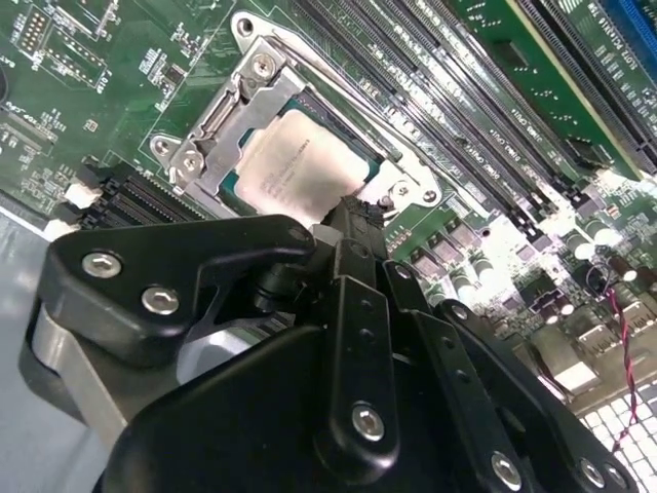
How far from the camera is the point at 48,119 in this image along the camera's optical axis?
0.509ft

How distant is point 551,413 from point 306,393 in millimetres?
58

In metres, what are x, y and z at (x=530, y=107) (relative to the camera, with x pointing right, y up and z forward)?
(0.074, 0.050, 0.146)

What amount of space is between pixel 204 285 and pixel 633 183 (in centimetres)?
17.4

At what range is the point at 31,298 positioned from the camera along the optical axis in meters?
0.153

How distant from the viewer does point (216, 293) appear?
93 millimetres

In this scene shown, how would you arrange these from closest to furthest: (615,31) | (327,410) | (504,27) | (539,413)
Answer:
(327,410), (539,413), (504,27), (615,31)

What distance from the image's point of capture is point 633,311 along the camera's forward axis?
180 mm

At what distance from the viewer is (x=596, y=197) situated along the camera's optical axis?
0.155 metres

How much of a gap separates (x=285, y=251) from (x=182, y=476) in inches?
2.35

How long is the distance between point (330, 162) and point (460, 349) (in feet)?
0.287

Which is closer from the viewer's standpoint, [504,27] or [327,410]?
[327,410]

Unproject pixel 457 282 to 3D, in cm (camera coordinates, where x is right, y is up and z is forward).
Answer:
(6.0, -1.8, 18.7)

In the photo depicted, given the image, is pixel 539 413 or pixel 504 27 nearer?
pixel 539 413

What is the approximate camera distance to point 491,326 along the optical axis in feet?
0.667

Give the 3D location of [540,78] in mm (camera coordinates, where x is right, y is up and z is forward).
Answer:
(66, 51, 124)

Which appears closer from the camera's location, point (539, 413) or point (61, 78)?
point (539, 413)

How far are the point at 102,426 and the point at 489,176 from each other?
0.497 ft

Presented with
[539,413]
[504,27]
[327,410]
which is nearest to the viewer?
[327,410]

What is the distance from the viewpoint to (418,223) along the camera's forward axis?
0.576ft

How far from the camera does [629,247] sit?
18.0 centimetres

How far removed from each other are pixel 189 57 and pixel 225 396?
0.125 m

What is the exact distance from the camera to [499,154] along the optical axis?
6.20 inches
